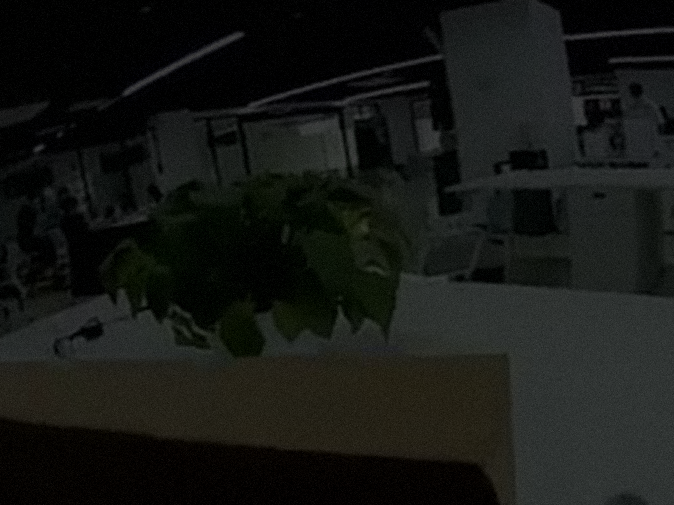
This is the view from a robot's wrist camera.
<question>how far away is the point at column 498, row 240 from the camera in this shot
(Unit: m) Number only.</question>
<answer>4.4</answer>
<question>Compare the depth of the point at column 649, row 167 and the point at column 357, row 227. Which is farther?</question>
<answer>point at column 649, row 167</answer>
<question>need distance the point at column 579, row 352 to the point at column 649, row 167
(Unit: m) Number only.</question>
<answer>4.6</answer>
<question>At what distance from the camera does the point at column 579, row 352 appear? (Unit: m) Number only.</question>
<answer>0.7</answer>
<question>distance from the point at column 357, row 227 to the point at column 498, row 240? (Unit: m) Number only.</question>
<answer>4.0</answer>
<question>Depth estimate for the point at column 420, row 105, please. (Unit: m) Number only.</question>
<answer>6.0</answer>
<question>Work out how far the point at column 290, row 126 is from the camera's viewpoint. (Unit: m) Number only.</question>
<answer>6.0</answer>
